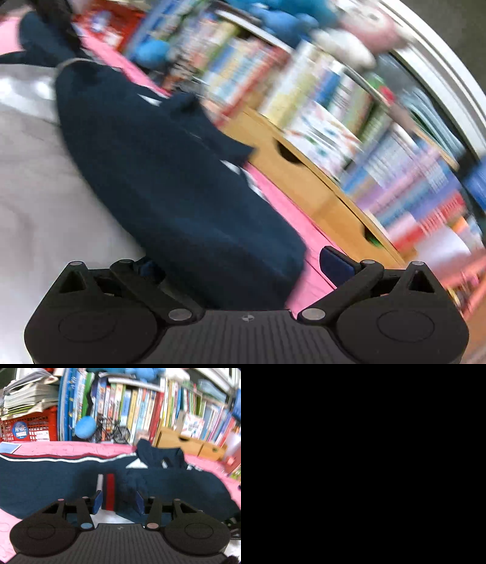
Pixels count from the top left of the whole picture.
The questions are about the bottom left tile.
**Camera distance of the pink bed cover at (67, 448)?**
Approximately 31.0 cm.

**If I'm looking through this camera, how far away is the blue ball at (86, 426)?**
The camera is 31.6 cm from the blue ball at (86, 426).

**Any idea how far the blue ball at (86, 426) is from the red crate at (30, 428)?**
23.5 cm

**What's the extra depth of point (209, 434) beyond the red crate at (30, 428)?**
6.6 cm, approximately.

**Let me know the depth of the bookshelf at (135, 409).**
35.9 cm or so.

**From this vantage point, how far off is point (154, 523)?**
It's about 6.1 cm away.

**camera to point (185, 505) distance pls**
Point (185, 505) sits about 7.7 cm away.

